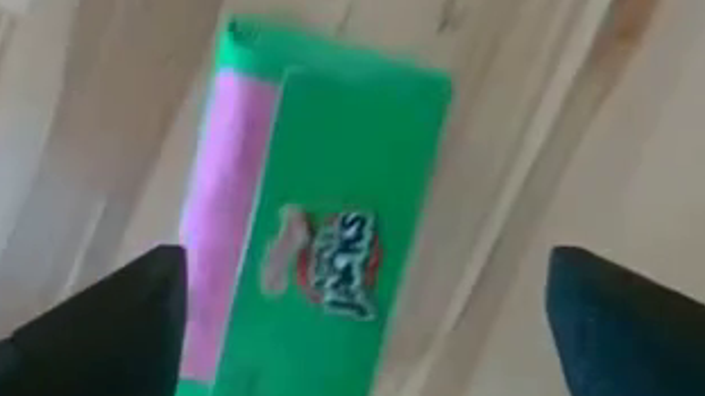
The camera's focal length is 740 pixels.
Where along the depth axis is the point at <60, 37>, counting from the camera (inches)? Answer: about 9.0 in
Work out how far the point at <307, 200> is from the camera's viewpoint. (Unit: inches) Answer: about 5.0 in
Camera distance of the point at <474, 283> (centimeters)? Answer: about 27.3 cm
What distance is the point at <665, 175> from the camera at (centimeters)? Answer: about 27.6 cm
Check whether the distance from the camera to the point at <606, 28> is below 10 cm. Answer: no
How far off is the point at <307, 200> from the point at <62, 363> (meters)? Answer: about 0.065 m
